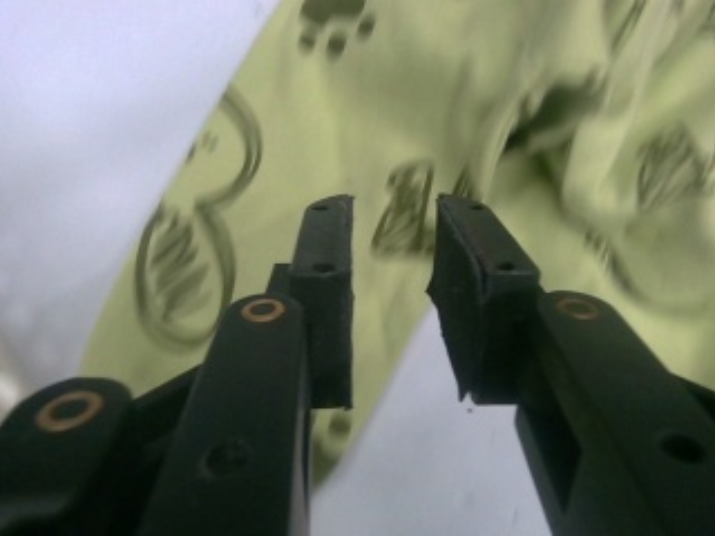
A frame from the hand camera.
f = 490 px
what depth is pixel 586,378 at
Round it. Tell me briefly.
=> The range from the camera to pixel 586,378 is 6 cm.
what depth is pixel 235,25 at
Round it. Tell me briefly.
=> The camera depth at pixel 235,25 is 17 cm.
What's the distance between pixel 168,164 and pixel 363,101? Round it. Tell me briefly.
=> The straight-line distance between pixel 168,164 and pixel 363,101 is 7 cm.
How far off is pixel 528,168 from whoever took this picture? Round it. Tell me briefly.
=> Pixel 528,168 sits 16 cm from the camera.
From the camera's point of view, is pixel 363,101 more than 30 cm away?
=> No.
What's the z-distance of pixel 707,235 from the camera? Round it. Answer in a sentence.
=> In this image, the depth of pixel 707,235 is roughly 16 cm.
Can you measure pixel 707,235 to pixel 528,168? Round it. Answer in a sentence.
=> Taking depth into account, pixel 707,235 and pixel 528,168 are 6 cm apart.
